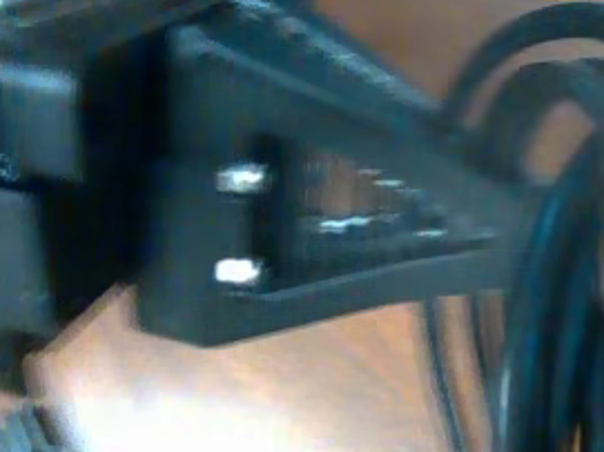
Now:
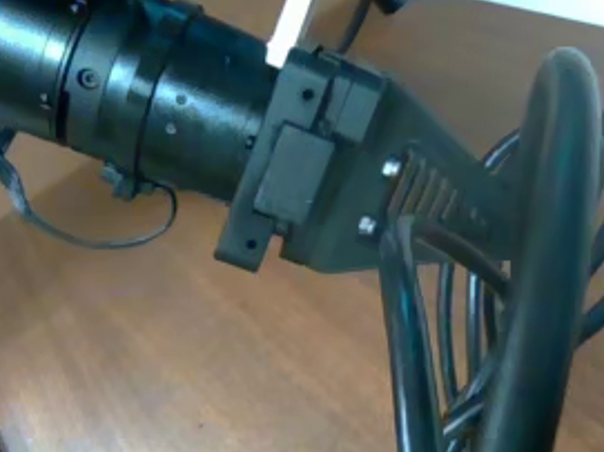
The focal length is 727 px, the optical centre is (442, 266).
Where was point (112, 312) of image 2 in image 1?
hidden
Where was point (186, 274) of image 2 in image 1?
hidden
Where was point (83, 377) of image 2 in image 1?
[124, 347]
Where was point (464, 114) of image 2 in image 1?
[476, 26]
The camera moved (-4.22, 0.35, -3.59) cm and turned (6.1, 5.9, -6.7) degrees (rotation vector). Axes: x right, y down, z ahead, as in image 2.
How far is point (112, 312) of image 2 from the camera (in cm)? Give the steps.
In image 1: hidden, so can't triangulate
Estimated depth ≈ 69.9 cm
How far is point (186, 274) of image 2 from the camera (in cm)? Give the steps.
In image 1: hidden, so can't triangulate
Estimated depth ≈ 71.1 cm
